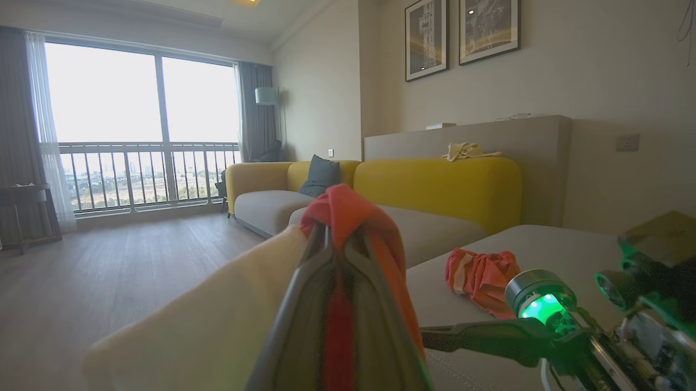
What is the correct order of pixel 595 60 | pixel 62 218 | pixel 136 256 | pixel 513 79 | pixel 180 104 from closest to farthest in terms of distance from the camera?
pixel 595 60, pixel 513 79, pixel 136 256, pixel 62 218, pixel 180 104

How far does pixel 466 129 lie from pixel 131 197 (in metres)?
3.442

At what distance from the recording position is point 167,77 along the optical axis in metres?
3.112

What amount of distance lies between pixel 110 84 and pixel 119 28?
23.46 inches

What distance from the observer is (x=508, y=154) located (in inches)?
57.24

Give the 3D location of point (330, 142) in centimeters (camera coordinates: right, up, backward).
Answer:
(-16.4, 48.6, -287.6)

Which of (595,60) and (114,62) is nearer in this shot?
(595,60)

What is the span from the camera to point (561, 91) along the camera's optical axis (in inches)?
57.98

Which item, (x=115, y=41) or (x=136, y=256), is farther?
(x=115, y=41)

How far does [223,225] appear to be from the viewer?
2.819 metres

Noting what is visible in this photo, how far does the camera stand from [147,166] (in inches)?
119.61

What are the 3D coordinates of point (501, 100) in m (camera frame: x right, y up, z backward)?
(1.026, 0.580, -1.745)

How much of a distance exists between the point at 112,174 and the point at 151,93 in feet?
3.307

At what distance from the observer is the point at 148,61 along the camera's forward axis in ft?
9.789

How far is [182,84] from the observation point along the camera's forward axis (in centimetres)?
321.4

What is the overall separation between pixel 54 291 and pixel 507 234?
91.10 inches

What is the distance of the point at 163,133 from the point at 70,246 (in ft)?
4.872

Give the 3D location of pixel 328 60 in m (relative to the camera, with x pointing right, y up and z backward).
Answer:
(-0.190, 1.348, -2.820)

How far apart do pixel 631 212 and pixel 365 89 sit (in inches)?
80.25

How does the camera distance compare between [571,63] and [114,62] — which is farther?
[114,62]

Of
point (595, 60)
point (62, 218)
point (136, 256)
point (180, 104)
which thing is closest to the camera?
point (595, 60)

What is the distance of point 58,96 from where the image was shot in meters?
2.513

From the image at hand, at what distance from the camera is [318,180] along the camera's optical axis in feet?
7.447
